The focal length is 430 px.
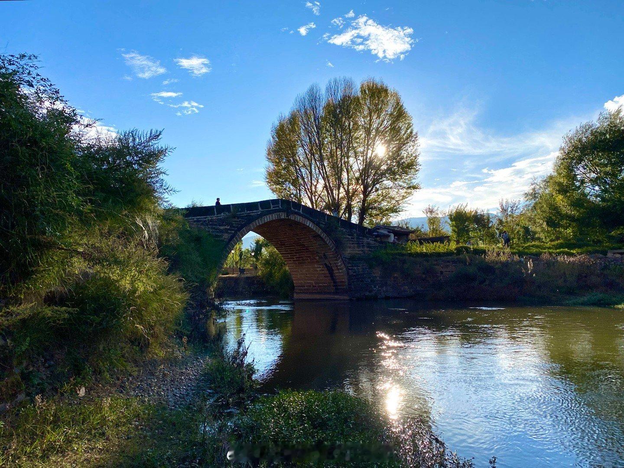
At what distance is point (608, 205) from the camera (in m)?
27.1

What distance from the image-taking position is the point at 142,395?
5.53 metres

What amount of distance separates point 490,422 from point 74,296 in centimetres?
545

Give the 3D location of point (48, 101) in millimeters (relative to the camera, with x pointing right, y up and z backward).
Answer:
(-3365, 1698, -5523)

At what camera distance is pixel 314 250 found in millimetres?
25328

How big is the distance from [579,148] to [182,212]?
2810cm

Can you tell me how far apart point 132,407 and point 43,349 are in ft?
4.02

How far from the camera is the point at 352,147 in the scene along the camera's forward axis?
3103 centimetres

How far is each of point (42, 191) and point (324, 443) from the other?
373 cm

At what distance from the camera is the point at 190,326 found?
34.1 ft

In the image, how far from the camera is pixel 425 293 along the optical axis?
23562mm

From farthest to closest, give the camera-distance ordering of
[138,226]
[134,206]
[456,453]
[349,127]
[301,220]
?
1. [349,127]
2. [301,220]
3. [138,226]
4. [134,206]
5. [456,453]

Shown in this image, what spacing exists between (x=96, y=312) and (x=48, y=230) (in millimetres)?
1422

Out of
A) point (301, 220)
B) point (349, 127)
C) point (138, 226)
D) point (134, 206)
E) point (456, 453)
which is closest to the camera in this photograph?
point (456, 453)

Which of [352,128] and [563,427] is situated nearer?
[563,427]

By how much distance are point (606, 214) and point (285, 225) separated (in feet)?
67.8

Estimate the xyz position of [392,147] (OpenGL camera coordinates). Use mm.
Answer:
(5844, 6283, -31250)

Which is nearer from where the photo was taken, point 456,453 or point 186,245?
point 456,453

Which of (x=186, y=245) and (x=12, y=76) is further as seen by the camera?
(x=186, y=245)

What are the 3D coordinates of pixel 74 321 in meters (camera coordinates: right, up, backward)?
(-2.87, -1.06, -5.23)

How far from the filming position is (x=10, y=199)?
436 centimetres

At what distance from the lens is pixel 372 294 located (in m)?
25.1

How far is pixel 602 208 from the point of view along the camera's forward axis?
27.4 m
